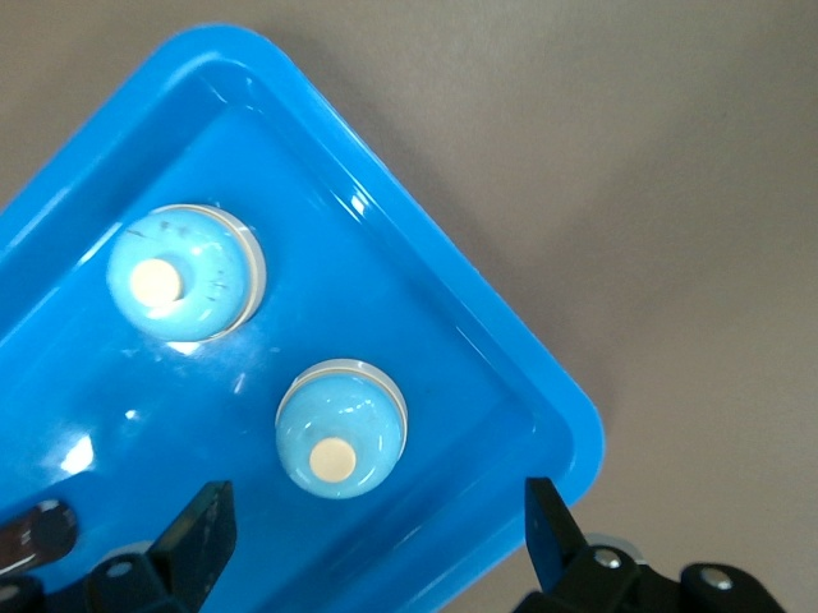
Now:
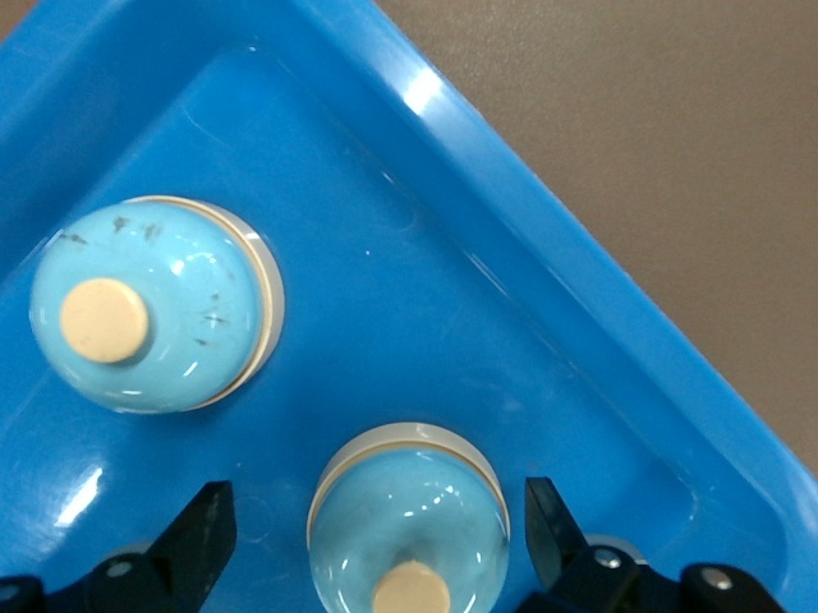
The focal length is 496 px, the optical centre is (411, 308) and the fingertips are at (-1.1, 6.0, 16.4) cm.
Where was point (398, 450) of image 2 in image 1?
[340, 374]
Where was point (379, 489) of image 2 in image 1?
[322, 396]
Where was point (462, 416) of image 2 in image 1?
[386, 359]
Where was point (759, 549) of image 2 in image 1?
[561, 448]
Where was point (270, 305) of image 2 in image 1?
[255, 277]
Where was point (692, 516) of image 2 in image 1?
[532, 428]
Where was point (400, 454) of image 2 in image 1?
[341, 376]
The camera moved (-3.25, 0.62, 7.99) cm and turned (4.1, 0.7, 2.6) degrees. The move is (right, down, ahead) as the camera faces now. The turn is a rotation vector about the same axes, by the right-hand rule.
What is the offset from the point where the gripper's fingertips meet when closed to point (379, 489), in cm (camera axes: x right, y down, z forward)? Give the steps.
In image 1: (322, 396)
Lens distortion: small
Corrected for the turn = (322, 396) rotated by (-4.1, -0.7, -2.6) degrees = (319, 438)
Shift in x = 319 - 379 = -60 px
Pixels from centre = 319 - 411 = -92 px
Depth = (focal length · move right - pixels from centre · move ahead) / shift = (496 · (-3.25) - (-92) · 7.99) / (-60) = (-1612 - (-735.08)) / (-60) = -876.92 / (-60) = 14.6 cm
Right of the camera = (x - centre x) · depth / focal length = (379 - 411) · 14.6 / 496 = -0.9 cm
Down from the camera = (y - centre y) · depth / focal length = (489 - 308) · 14.6 / 496 = 5.3 cm
From the fingertips = (right, down, depth) - fingertips = (-0.9, 5.3, 14.6) - (-1.1, 6.0, 16.4) = (0.2, -0.7, -1.8) cm
If I closed now, would that point be between the fingertips? yes
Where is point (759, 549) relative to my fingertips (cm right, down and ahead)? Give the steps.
In image 1: (561, 448)
Lens distortion: small
Corrected for the turn = (561, 448) rotated by (-4.1, -0.7, -2.6) degrees = (565, 480)
Shift in x = 565 - 759 = -194 px
Pixels from centre = 565 - 411 = 154 px
Depth = (focal length · move right - pixels from centre · move ahead) / shift = (496 · (-3.25) - 154 · 7.99) / (-194) = (-1612 - 1230.46) / (-194) = -2842.46 / (-194) = 14.7 cm
Right of the camera ≈ 10.5 cm
Down from the camera ≈ 7.2 cm
From the fingertips = (right, down, depth) - fingertips = (10.5, 7.2, 14.7) - (-1.1, 6.0, 16.4) = (11.6, 1.2, -1.7) cm
If I closed now, would that point be between the fingertips? no
